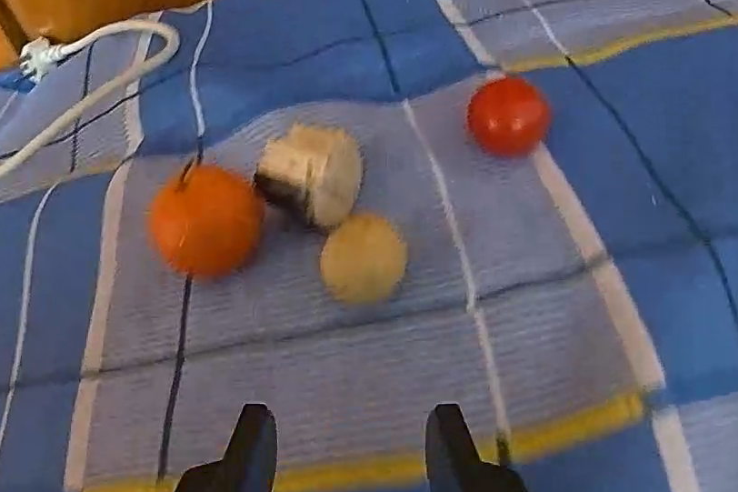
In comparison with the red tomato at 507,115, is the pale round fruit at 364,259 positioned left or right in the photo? left
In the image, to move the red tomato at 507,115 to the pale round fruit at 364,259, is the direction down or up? down
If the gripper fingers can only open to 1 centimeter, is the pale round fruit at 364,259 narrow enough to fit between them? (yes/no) no
